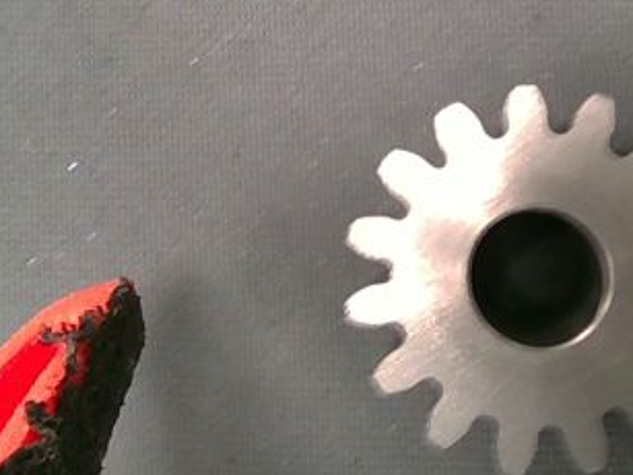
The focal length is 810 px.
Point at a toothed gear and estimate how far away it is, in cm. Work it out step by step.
Location: (568, 174)
Edges: (531, 462), (549, 126)
Span in the image = sqrt((549 - 531)^2 + (462 - 126)^2) = 336 px
Real span ≈ 4.4 cm
Depth = focal length * real span / span in the image = 810 * 4.4 / 336 = 10.6 cm
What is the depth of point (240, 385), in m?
0.109
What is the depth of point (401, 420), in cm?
10.6
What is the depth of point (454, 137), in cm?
10.8
